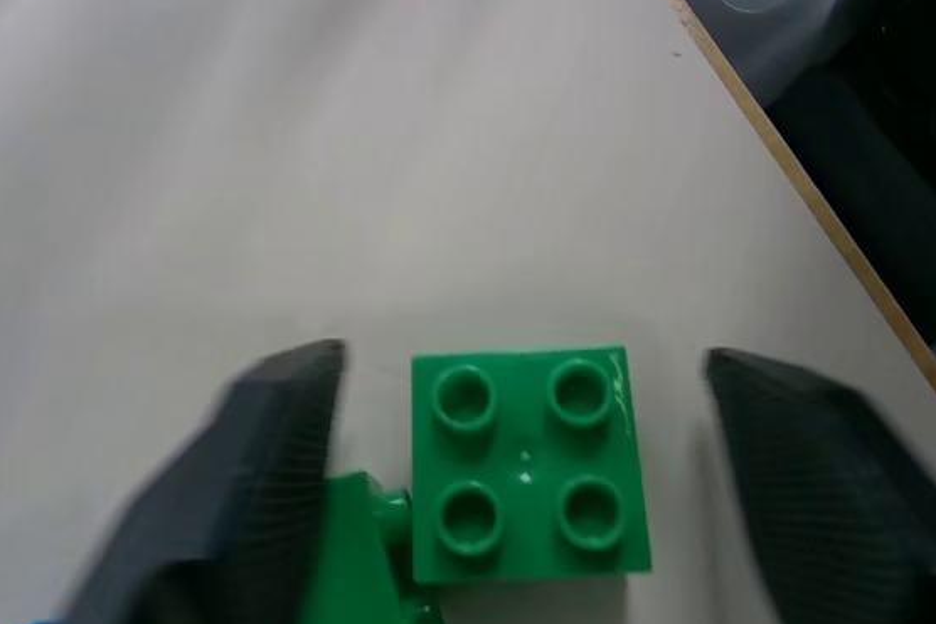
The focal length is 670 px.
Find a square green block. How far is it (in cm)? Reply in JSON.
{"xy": [526, 461], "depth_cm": 8.8}
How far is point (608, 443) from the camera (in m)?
0.088
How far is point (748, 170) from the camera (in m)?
0.123
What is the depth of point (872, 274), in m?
0.114
